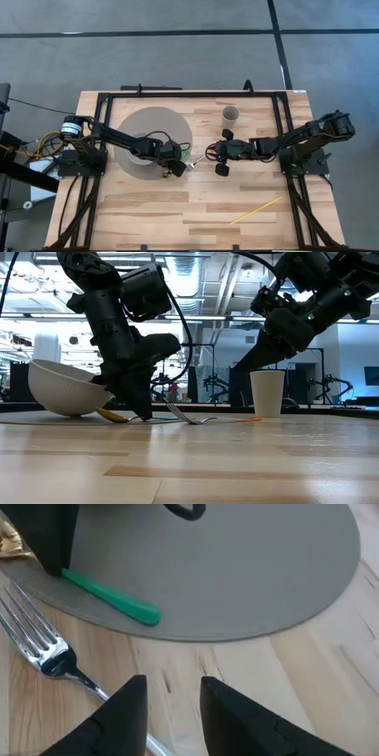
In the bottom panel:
Input: Tell me how much farther the gripper must advance to line up with the silver metal fork near (41, 646).
Output: about 10.3 cm
Input: is the gripper right of the silver metal fork near (41, 646)
Return a boolean.
Output: true
